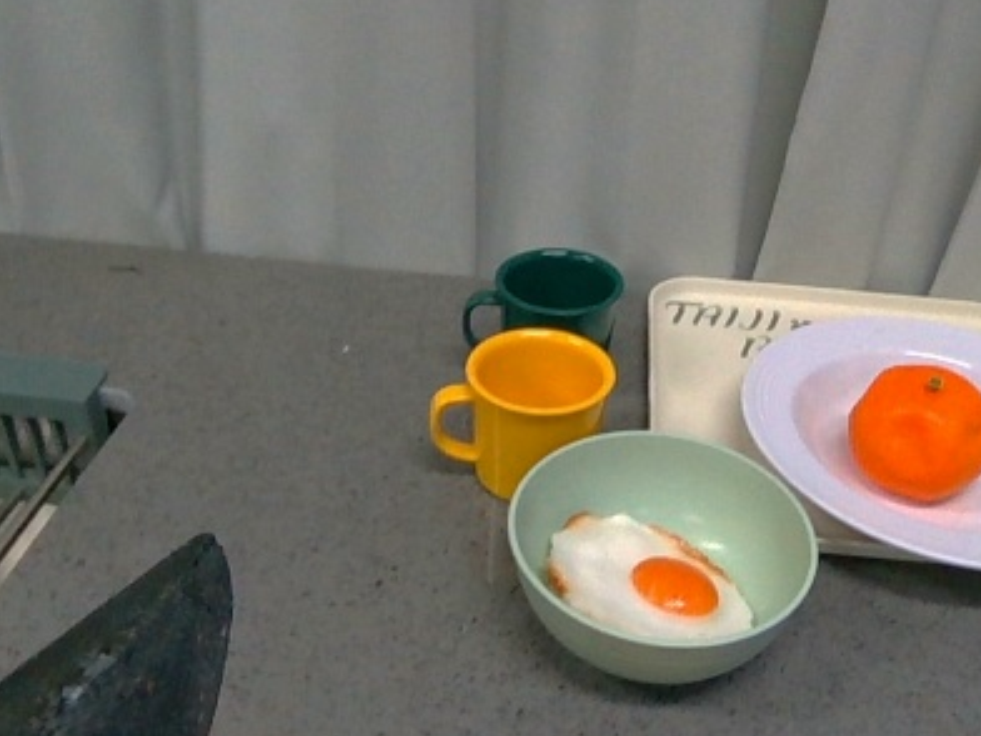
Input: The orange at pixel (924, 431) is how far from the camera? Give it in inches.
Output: about 20.4 in
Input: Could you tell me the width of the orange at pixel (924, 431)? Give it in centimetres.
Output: about 7.2 cm
